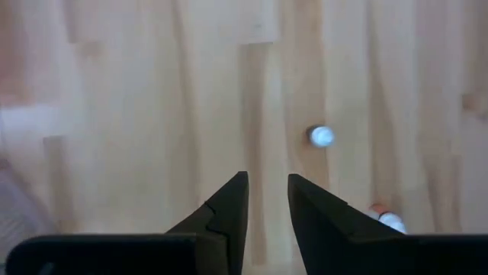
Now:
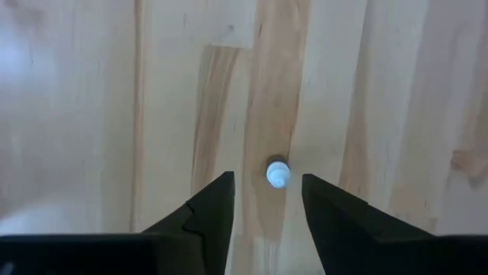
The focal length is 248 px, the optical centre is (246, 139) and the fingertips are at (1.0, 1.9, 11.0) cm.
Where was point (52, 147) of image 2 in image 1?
[119, 155]
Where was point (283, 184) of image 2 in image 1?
[328, 141]
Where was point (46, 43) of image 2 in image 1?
[105, 71]
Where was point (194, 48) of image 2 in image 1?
[230, 48]
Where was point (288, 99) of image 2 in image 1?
[315, 77]
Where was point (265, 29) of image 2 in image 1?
[287, 23]
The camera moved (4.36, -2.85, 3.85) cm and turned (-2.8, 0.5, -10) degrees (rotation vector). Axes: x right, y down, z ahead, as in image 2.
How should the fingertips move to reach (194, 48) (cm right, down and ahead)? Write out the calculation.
In image 1: (230, 48)
Lens distortion: small
Corrected for the turn = (230, 48) rotated by (2.8, -0.5, 10) degrees = (245, 32)
Shift in x = 245 - 194 = 51 px
Pixels from centre = 245 - 246 = -1 px
Depth = (focal length * move right - pixels from centre * move ahead) / shift = (248 * 4.36 - (-1) * 3.85) / 51 = (1081.28 - (-3.85)) / 51 = 1085.13 / 51 = 21.3 cm
Right of the camera = (x - centre x) * depth / focal length = (194 - 246) * 21.3 / 248 = -4.5 cm
Down from the camera = (y - centre y) * depth / focal length = (48 - 139) * 21.3 / 248 = -7.8 cm
From the fingertips = (right, down, depth) - fingertips = (-4.5, -7.8, 21.3) - (1.0, 1.9, 11.0) = (-5.5, -9.7, 10.3) cm
Would closing now pinch that exact spot? no
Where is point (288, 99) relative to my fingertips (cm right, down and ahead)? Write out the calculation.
In image 1: (315, 77)
Lens distortion: small
Corrected for the turn = (315, 77) rotated by (2.8, -0.5, 10) degrees = (324, 77)
Shift in x = 324 - 288 = 36 px
Pixels from centre = 324 - 246 = 78 px
Depth = (focal length * move right - pixels from centre * move ahead) / shift = (248 * 4.36 - 78 * 3.85) / 36 = (1081.28 - 300.3) / 36 = 780.98 / 36 = 21.7 cm
Right of the camera = (x - centre x) * depth / focal length = (288 - 246) * 21.7 / 248 = 3.7 cm
Down from the camera = (y - centre y) * depth / focal length = (99 - 139) * 21.7 / 248 = -3.5 cm
From the fingertips = (right, down, depth) - fingertips = (3.7, -3.5, 21.7) - (1.0, 1.9, 11.0) = (2.7, -5.4, 10.7) cm
Would closing now pinch that exact spot? no
